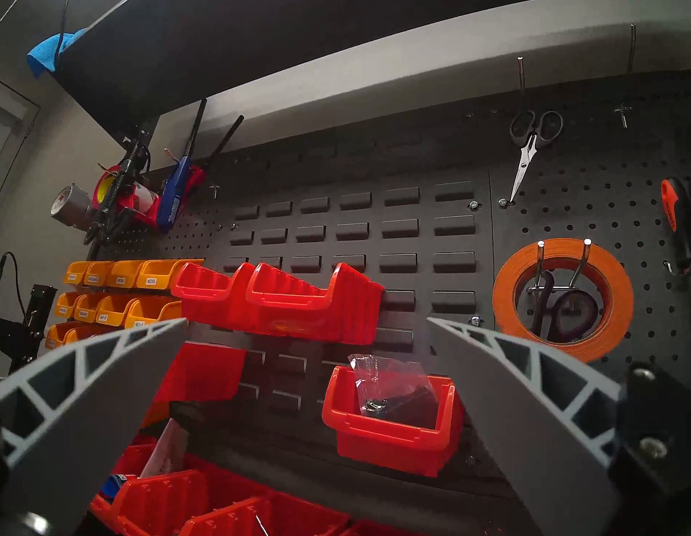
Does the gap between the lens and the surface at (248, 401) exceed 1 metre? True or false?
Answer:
False.
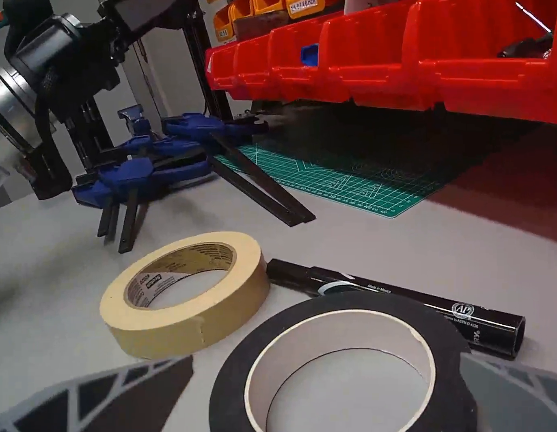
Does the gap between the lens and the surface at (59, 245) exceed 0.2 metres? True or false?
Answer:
True.
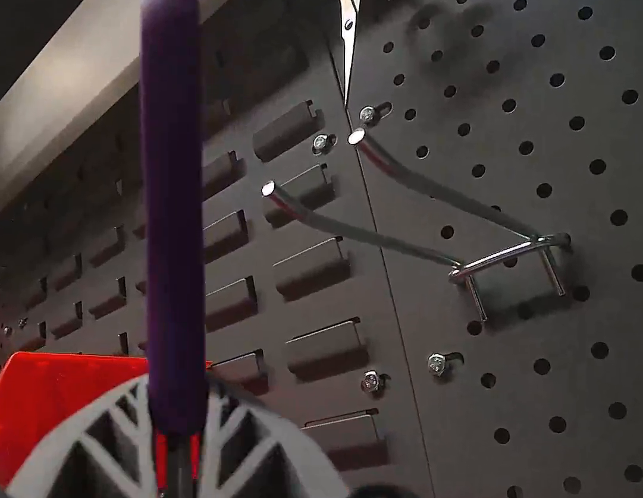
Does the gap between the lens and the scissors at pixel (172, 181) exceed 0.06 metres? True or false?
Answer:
True.
